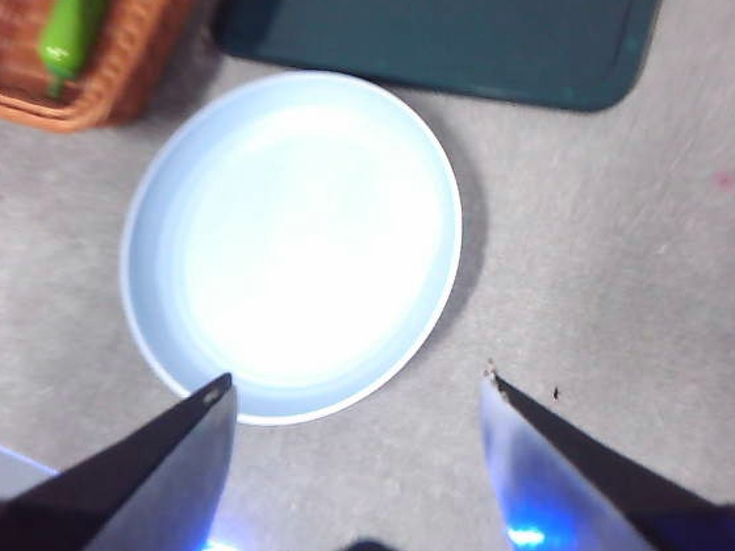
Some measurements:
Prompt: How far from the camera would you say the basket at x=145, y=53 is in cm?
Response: 36.0

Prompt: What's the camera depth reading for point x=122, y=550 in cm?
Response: 7.9

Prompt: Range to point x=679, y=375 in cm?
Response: 27.9

